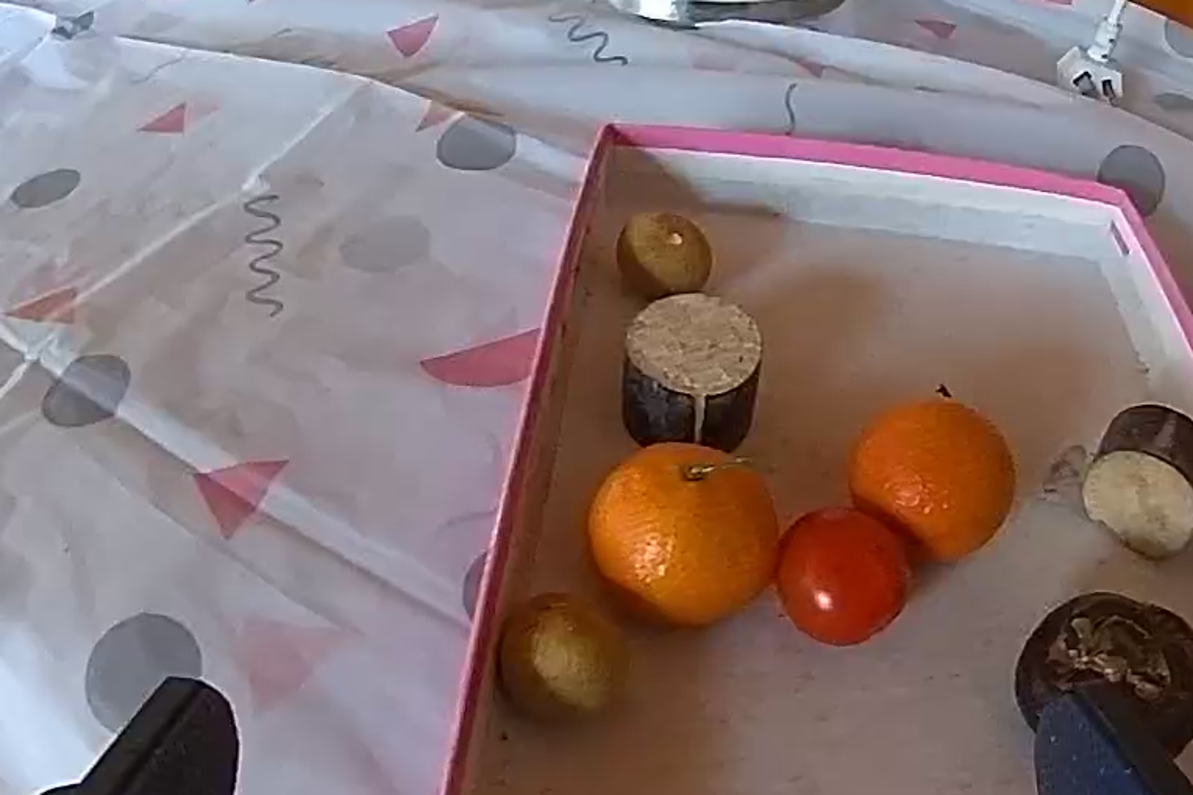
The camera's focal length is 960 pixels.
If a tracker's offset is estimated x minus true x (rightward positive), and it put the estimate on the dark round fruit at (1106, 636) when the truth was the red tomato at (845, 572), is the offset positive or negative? positive
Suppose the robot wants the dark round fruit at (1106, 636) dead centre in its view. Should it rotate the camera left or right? right
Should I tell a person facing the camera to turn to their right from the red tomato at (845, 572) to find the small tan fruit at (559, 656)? yes
